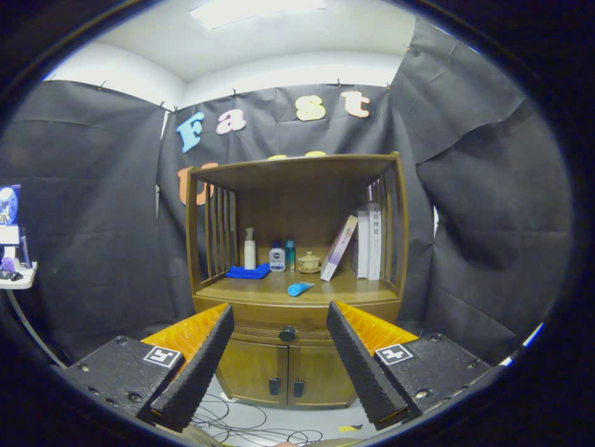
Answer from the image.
Where along the depth axis is the small white bottle at 276,256, counting from the camera, in inches?
~30 inches
How far back from the lens is the dark round knob at 287,333, in inches?
~16 inches
Compute the depth of the folded blue cloth at 247,272 in camera coordinates. I need it in inches.
~26 inches
Range to the lidded ceramic jar at 308,262, in inches?
~28 inches
Say how far the dark round knob at 287,333 is from the lidded ceramic jar at 308,262. I need it in inches.
~13 inches
depth of point 229,115
I need it in inches.
~50 inches
What's the distance to the blue tube at 301,288 from the camera position, in inches?
~20 inches
How far away does point 359,225 sit from the point where this was shot, in inches?
~24 inches
